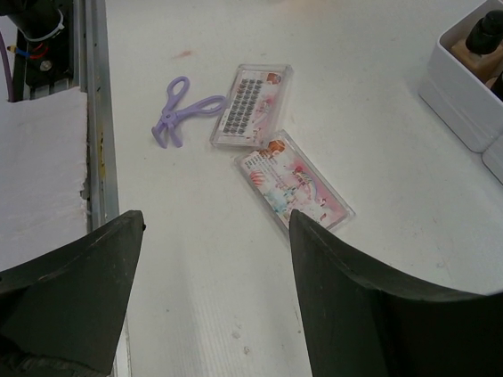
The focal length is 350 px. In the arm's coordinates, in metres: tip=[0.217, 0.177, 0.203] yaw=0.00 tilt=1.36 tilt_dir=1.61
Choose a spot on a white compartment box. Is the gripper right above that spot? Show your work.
White compartment box: pixel (474, 113)
Where the gripper would land: (259, 292)
Error right in the image ≈ 0.196 m
Error up in the image ≈ 0.138 m
Image right, in the arm's axes = (cos(yaw), sin(yaw)) = (cos(0.00), sin(0.00)) = (1.000, 0.000)
Image up, in the arm's axes = (-sin(yaw), cos(yaw)) = (0.000, 1.000)
Move = error right × image right + error up × image up = 0.196 × (1.000, 0.000) + 0.138 × (0.000, 1.000) = (0.196, 0.138) m
Target = tip + move = (0.217, 0.177) + (0.196, 0.138) = (0.413, 0.315) m
Distance to move = √(0.196² + 0.138²) = 0.240 m
Lined up (within 0.02 m)? 0.240 ≥ 0.02, so no
